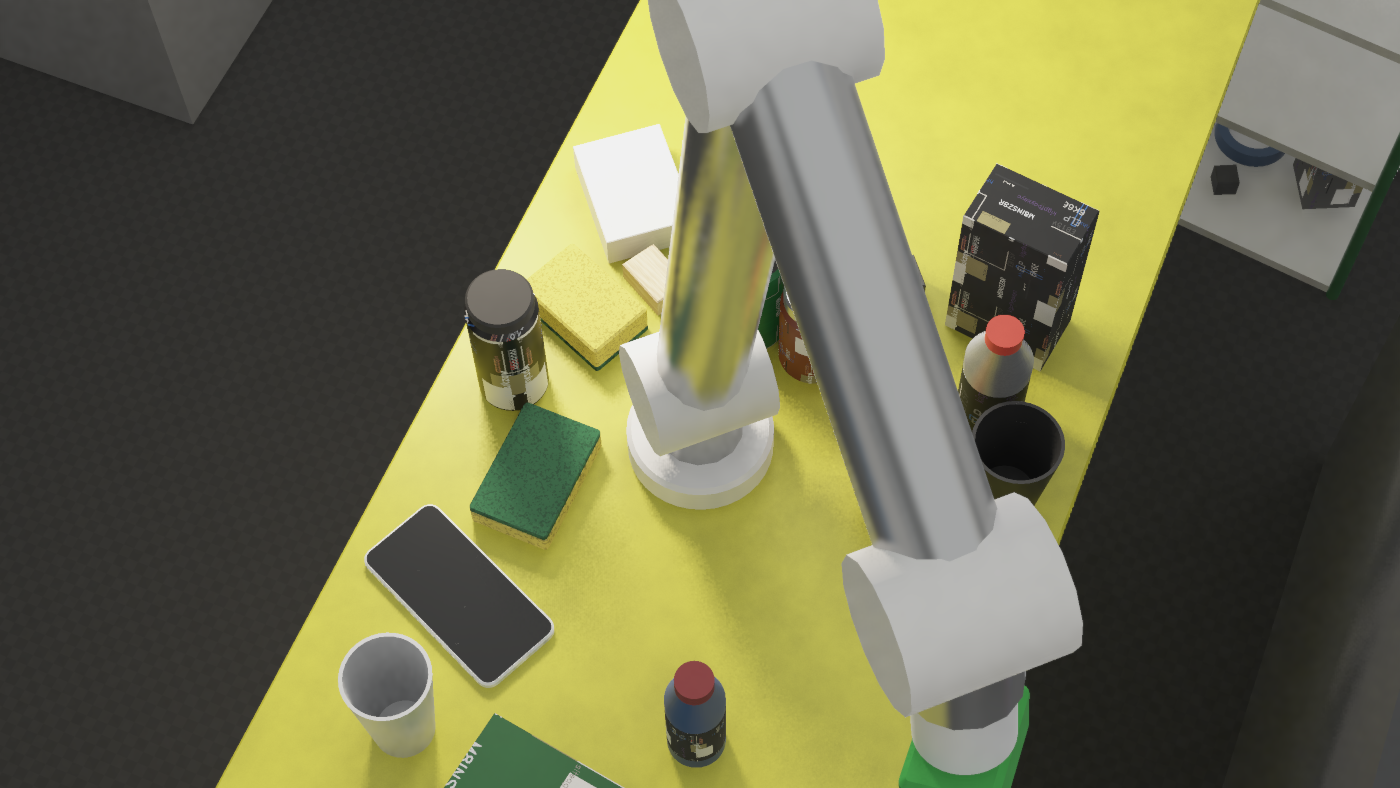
<question>What's the camera depth reading for the bottle seen at x=995, y=367? Reply in plain English.</question>
<answer>From the viewpoint of this photo, the bottle seen at x=995, y=367 is 5.7 ft away.</answer>
<question>What's the camera depth reading for the sponge seen at x=536, y=475? Reply in plain English.</question>
<answer>From the viewpoint of this photo, the sponge seen at x=536, y=475 is 5.9 ft away.</answer>
<question>What's the camera depth reading for the cup seen at x=1019, y=448? Reply in plain English.</question>
<answer>From the viewpoint of this photo, the cup seen at x=1019, y=448 is 5.9 ft away.</answer>
<question>Sanity check: how long is the sponge seen at x=536, y=475 really? Reply in plain English.</question>
<answer>The overall length of the sponge seen at x=536, y=475 works out to 0.4 ft.</answer>
<question>Let me know whether the sponge seen at x=536, y=475 exceeds 0.3 ft in width. (Y/N)</question>
<answer>N</answer>
<question>How far from the cup seen at x=1019, y=448 is the sponge seen at x=536, y=475? Reply in plain English.</question>
<answer>distance from the sponge seen at x=536, y=475 to the cup seen at x=1019, y=448 is roughly 1.3 ft</answer>
